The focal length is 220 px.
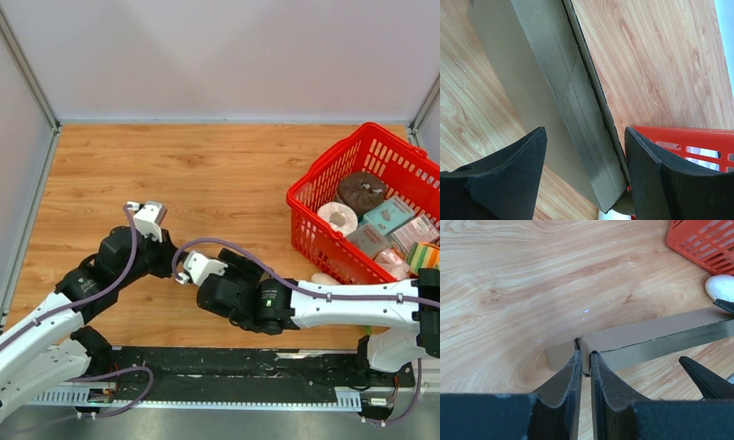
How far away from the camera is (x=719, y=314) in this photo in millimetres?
220

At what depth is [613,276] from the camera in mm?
334

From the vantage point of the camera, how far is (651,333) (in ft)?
0.600

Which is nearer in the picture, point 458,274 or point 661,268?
point 458,274

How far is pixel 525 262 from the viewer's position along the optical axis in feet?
0.951

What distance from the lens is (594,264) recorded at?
0.326 m

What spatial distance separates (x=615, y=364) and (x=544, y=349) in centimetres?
13.9

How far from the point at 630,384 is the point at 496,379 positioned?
0.184 meters

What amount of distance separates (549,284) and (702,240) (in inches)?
9.91

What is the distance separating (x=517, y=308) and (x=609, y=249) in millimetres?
171

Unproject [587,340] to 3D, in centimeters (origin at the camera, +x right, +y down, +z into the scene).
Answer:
(0.0, 0.9, 17.0)

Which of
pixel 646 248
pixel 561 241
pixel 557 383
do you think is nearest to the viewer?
pixel 557 383

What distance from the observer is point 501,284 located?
0.275 m

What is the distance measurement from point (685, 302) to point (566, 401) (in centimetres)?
36.5

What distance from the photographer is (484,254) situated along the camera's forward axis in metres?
0.273

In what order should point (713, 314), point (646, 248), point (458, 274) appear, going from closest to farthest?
point (713, 314)
point (458, 274)
point (646, 248)

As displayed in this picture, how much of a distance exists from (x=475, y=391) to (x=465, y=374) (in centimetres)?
2.3

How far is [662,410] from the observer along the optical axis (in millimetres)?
32

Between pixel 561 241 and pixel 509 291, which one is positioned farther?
pixel 561 241

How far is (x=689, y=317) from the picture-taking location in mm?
210

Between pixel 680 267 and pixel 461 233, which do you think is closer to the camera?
pixel 461 233

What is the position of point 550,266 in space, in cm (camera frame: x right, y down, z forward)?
(-5.1, -8.9, 30.1)

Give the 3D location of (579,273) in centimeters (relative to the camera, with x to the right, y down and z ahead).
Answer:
(-1.1, -8.2, 31.5)
